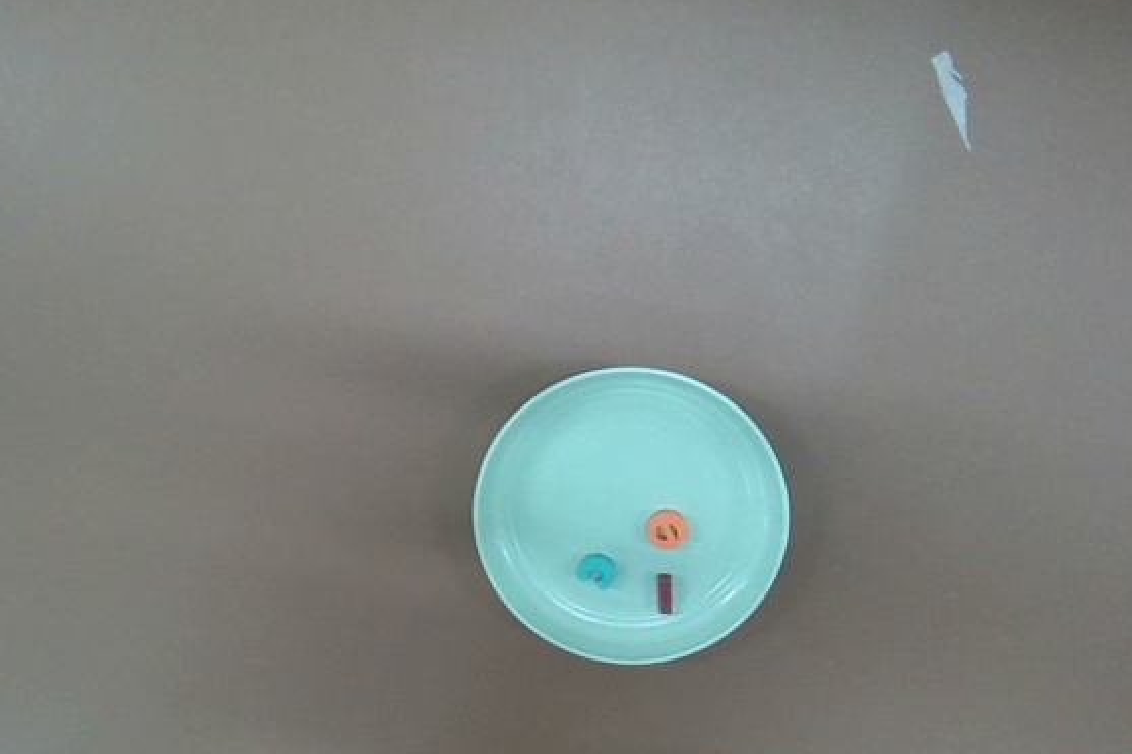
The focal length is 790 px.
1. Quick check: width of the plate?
I'd put it at 19.5 cm.
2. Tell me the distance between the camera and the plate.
Roughly 51.0 cm.
